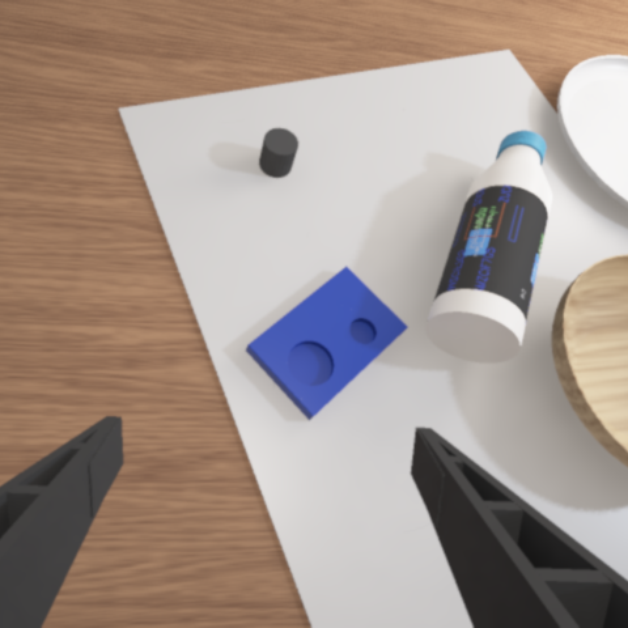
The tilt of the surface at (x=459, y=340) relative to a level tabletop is 90 deg.
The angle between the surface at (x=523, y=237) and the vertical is 80 deg.
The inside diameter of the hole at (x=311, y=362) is 1.0 inches.
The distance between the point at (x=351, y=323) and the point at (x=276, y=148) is 4.7 inches.
